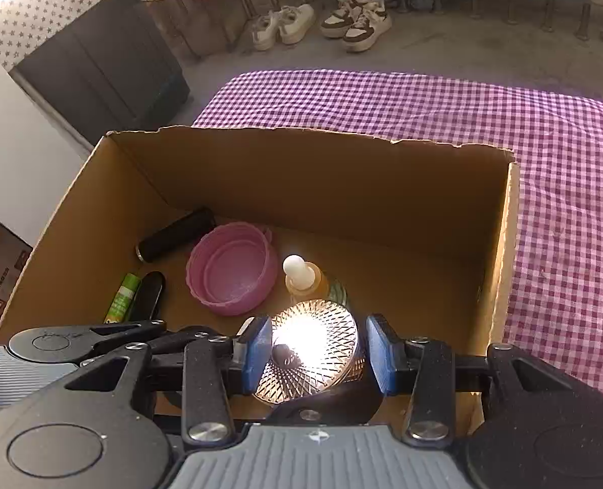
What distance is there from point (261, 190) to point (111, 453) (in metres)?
0.224

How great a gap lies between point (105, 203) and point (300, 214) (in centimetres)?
16.1

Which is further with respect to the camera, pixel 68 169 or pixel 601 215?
pixel 68 169

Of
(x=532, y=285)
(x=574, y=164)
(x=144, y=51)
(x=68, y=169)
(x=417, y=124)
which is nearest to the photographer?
(x=532, y=285)

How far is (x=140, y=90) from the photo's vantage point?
105.8 centimetres

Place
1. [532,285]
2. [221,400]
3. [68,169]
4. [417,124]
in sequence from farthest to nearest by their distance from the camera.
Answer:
1. [68,169]
2. [417,124]
3. [532,285]
4. [221,400]

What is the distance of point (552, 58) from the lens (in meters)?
0.909

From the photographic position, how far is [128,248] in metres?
0.311

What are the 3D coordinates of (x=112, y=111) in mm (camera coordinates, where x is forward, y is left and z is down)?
(995, 578, -399)

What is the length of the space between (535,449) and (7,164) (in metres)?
1.002

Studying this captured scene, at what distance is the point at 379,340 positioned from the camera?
0.111 m

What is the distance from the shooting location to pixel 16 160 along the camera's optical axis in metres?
0.704

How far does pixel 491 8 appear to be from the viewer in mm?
1046

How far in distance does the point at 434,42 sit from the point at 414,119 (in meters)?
0.997

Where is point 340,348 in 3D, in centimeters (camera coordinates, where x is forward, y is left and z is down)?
(13.0, -1.4, 3.7)

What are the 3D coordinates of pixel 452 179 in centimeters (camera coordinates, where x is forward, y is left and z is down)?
(17.4, -7.4, -3.2)

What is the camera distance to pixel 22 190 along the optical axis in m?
0.739

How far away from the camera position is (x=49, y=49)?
727 mm

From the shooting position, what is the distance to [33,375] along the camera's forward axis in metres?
0.113

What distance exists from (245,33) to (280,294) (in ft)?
4.998

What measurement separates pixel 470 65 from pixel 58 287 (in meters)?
1.172

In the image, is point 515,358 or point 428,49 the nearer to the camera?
point 515,358

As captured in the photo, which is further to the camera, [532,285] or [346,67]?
[346,67]
